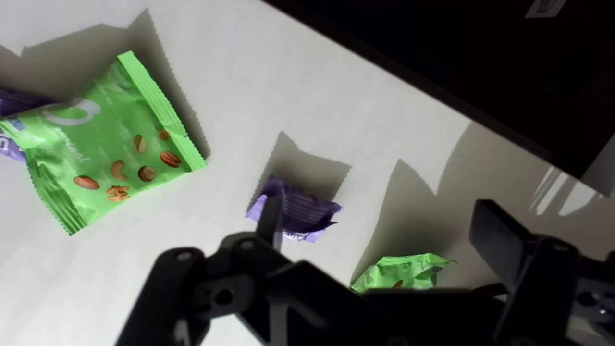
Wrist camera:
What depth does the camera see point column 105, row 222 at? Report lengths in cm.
26.7

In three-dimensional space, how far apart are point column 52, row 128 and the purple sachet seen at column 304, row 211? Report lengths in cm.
17.3

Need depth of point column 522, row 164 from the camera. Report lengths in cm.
31.8

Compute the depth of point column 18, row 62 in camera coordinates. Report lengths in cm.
21.9

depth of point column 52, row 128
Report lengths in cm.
20.9

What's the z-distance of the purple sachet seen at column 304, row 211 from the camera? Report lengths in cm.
27.6

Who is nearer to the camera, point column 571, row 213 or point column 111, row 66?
point column 111, row 66

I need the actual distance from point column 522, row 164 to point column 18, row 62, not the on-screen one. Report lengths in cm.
39.1

